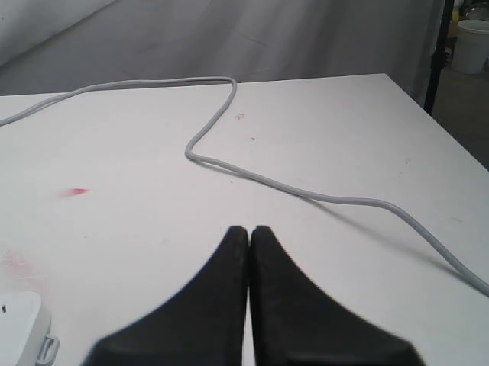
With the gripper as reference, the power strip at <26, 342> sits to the left.
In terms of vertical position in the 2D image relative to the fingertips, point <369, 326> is further down.
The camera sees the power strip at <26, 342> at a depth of 25 centimeters.
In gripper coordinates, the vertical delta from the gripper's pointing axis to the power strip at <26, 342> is 12 centimeters down.
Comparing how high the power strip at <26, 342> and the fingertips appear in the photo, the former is lower.
